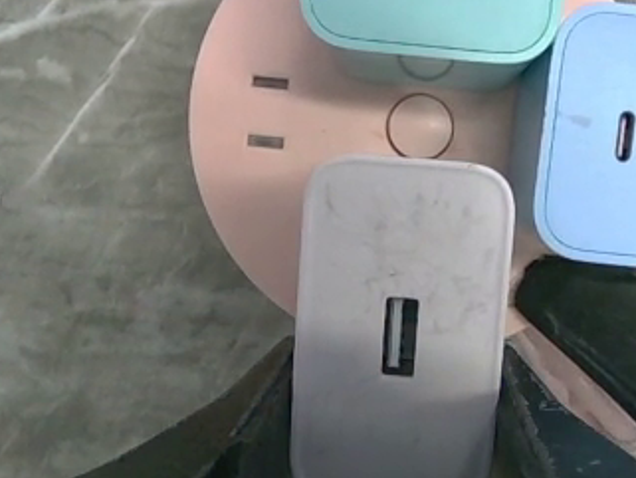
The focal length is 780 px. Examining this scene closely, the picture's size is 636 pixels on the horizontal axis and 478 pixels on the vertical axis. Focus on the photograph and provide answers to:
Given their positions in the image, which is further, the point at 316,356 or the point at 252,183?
the point at 252,183

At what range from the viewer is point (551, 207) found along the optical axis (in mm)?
124

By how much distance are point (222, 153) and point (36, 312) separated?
89 millimetres

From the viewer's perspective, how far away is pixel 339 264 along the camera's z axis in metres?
0.115

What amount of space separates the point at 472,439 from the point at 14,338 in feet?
0.503

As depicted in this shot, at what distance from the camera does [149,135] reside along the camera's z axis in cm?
23.1

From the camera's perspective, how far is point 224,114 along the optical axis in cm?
16.8

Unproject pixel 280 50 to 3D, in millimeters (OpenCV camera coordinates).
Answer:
(-7, -39, 164)

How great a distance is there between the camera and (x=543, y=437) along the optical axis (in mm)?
93

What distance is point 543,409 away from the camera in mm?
103

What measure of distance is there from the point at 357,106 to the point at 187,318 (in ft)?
0.353

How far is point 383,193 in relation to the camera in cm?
11.4

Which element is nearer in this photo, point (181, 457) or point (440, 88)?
point (181, 457)

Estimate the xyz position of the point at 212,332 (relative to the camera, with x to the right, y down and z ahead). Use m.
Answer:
(-0.032, 0.029, 0.250)

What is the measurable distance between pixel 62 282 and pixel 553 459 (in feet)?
0.571

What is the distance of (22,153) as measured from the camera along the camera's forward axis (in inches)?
8.61

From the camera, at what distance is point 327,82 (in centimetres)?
16.5

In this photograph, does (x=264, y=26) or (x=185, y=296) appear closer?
(x=264, y=26)

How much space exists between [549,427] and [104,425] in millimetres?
175

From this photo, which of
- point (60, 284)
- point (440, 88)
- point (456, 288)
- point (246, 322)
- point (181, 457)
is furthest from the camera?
point (246, 322)

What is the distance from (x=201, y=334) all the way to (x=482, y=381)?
5.82 inches

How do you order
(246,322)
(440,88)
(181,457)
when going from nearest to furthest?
(181,457)
(440,88)
(246,322)

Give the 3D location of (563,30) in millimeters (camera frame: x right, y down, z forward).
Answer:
(39, -34, 121)
